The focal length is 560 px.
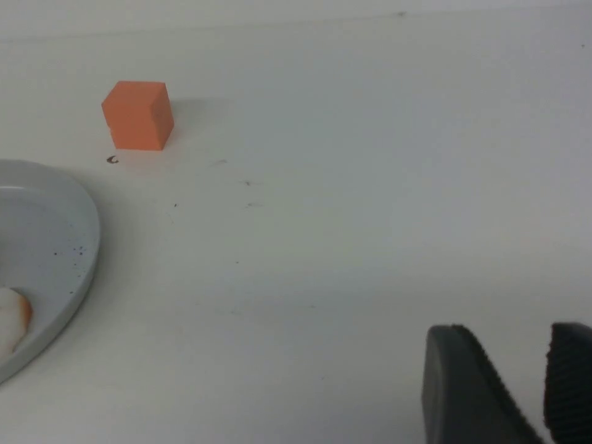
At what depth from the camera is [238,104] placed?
444mm

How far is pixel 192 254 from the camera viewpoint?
322mm

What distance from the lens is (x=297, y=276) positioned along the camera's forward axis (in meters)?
0.305

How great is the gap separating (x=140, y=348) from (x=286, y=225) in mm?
111

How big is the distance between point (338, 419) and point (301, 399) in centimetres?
1.9

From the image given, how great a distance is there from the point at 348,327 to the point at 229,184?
0.456ft

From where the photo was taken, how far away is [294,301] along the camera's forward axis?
0.293m

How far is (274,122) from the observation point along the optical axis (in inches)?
16.57

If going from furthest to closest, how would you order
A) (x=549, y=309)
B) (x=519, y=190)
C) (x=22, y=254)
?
(x=519, y=190), (x=22, y=254), (x=549, y=309)

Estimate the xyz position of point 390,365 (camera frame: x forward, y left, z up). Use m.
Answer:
(0.261, -0.044, -0.067)

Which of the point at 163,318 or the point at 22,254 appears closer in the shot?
the point at 163,318

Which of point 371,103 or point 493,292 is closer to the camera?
point 493,292

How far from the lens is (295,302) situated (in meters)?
0.292

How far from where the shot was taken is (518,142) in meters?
0.386

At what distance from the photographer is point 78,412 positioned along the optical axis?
0.824 feet

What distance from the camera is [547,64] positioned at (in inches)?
18.29

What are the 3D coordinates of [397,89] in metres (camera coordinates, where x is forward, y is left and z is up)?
(0.448, -0.080, 0.105)

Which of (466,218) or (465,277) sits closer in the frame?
(465,277)

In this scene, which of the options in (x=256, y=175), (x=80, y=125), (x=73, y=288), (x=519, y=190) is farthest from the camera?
(x=80, y=125)

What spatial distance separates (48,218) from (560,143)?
339 mm

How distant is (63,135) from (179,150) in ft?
0.314

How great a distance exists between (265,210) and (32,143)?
19.6cm

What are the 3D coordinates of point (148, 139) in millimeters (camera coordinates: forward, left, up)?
(397, 105, 59)
